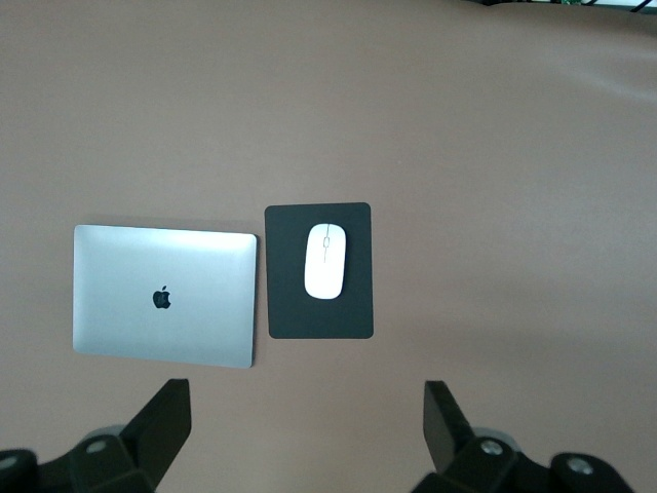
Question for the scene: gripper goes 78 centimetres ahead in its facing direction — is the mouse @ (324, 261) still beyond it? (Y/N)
N
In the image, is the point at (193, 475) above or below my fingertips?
below
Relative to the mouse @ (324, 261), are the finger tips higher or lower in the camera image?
lower
